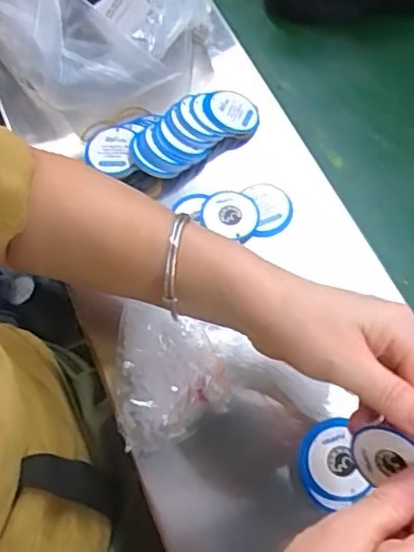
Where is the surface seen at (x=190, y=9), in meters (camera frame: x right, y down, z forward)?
(-0.015, -0.245, 0.559)

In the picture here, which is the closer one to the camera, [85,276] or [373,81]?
[85,276]

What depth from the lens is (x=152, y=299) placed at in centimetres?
39.1

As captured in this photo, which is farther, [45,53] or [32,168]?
[45,53]

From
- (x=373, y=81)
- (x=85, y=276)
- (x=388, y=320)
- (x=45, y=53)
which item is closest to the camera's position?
(x=388, y=320)

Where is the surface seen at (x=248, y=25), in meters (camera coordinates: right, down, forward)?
(0.043, -0.264, 0.637)

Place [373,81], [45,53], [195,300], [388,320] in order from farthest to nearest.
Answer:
[373,81]
[45,53]
[195,300]
[388,320]

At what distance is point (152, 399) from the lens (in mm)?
419

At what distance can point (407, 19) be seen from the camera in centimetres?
62.2

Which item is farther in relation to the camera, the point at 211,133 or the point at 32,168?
the point at 211,133

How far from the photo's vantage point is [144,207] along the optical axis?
15.48 inches

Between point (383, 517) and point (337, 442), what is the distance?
123 millimetres

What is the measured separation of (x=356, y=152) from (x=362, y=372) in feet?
1.018

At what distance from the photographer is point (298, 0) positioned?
0.612 m

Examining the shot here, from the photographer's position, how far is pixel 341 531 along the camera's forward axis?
288mm

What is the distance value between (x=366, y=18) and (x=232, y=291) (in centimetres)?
41.9

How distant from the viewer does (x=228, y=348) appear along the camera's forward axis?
0.446 meters

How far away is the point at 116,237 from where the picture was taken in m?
0.377

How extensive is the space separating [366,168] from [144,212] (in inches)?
10.24

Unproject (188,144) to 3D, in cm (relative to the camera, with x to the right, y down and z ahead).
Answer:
(-1.6, -11.4, 53.1)

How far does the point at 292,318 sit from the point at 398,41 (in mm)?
421

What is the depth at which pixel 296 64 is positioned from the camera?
0.600 m

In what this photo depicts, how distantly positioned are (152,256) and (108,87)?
0.236m
